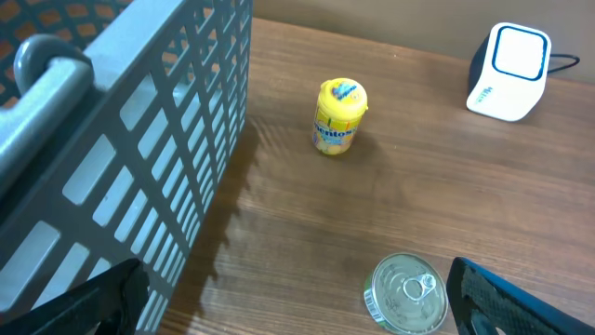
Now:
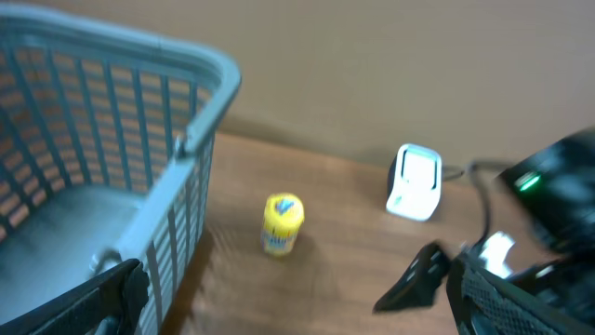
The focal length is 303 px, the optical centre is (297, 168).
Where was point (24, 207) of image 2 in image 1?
hidden
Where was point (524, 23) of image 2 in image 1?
out of view
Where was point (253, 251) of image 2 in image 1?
[304, 149]
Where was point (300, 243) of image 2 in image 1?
[359, 141]
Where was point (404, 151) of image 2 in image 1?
[500, 29]
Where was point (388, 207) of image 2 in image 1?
[468, 105]
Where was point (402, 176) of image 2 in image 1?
[493, 62]
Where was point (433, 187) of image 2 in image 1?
[537, 76]
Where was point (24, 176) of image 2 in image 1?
hidden
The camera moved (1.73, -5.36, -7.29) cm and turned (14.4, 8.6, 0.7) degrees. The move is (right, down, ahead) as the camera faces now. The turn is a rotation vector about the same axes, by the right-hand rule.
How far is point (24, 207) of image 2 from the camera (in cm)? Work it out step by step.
Match in image 1: hidden, so can't triangulate
Depth ≈ 40.5 cm
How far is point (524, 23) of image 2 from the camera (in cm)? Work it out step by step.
Match in image 1: out of view, so can't triangulate
Depth ≈ 48.6 cm
